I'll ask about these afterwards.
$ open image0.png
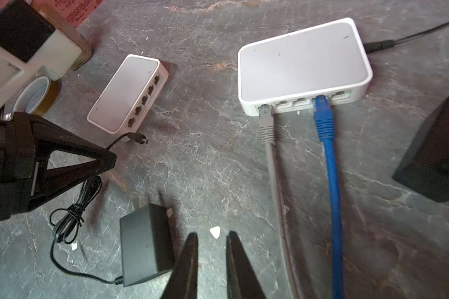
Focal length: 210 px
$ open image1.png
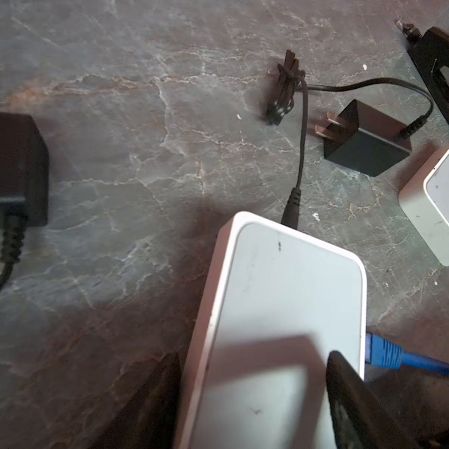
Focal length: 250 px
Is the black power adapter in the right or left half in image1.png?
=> Left
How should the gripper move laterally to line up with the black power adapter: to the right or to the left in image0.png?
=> Left
